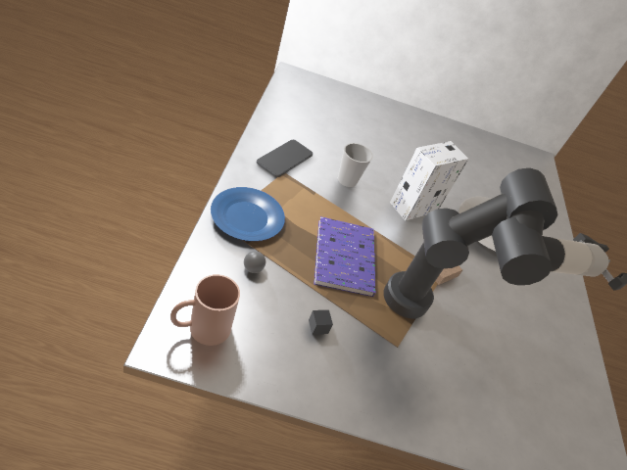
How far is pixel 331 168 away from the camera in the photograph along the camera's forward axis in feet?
4.265

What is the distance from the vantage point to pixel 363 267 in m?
1.078

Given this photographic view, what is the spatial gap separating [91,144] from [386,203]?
1635 mm

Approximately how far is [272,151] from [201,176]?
1200 millimetres

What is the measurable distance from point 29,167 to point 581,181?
3.007 meters

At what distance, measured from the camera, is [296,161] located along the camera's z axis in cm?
126.8

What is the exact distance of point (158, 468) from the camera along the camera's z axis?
1.523m

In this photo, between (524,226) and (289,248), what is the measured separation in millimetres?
465

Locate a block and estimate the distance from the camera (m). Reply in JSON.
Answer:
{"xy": [320, 322], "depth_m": 0.940}

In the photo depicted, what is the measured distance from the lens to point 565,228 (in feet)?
4.531

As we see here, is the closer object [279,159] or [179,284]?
[179,284]

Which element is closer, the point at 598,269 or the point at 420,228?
the point at 598,269

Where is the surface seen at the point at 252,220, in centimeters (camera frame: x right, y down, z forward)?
(-12.9, -3.0, 110.2)

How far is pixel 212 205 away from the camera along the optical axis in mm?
1087

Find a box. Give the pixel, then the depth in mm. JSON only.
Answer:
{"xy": [428, 179], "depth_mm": 1145}

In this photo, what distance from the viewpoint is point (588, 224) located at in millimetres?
2925

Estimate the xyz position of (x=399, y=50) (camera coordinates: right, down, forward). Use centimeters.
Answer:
(24.5, -52.8, 150.2)

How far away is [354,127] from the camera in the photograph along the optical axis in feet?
4.754

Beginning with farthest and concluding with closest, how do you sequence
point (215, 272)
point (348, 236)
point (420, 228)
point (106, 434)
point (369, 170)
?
point (106, 434) → point (369, 170) → point (420, 228) → point (348, 236) → point (215, 272)
